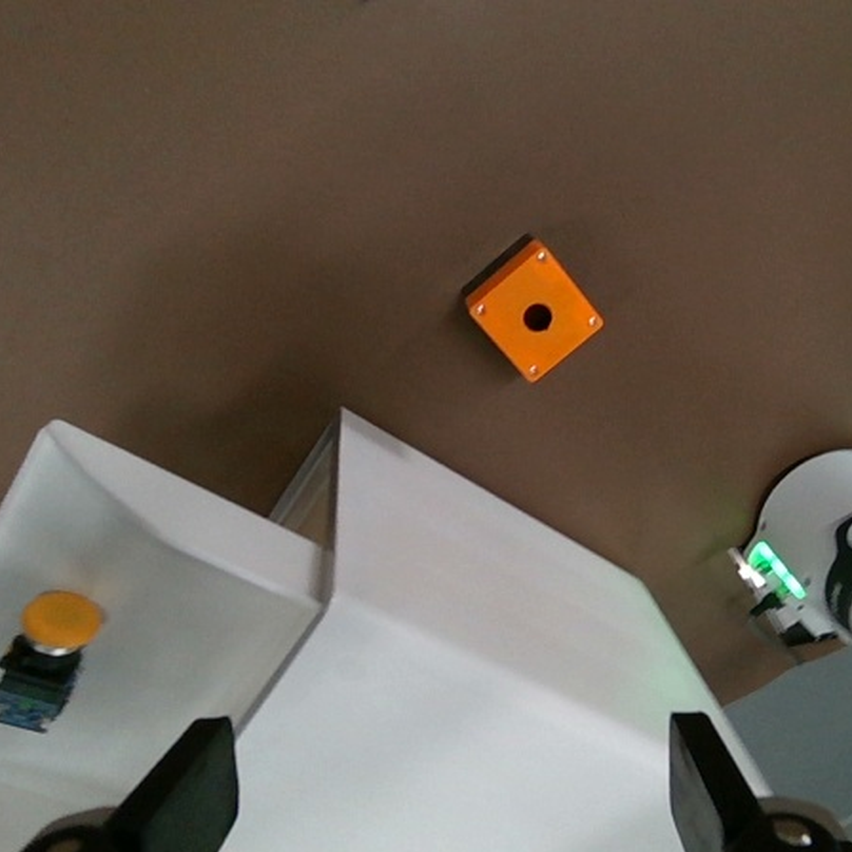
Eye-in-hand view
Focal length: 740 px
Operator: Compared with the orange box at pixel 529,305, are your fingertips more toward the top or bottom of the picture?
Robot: bottom
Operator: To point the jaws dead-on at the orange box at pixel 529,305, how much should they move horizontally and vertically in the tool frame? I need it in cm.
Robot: right: 3.5, up: 12.9
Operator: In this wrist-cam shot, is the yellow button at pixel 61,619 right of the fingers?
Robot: no
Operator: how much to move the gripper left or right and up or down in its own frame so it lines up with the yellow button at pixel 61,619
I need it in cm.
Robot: left: 23.2, down: 5.7
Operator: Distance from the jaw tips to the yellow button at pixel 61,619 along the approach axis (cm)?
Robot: 23.9
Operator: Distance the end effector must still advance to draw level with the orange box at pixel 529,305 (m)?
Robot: 0.404
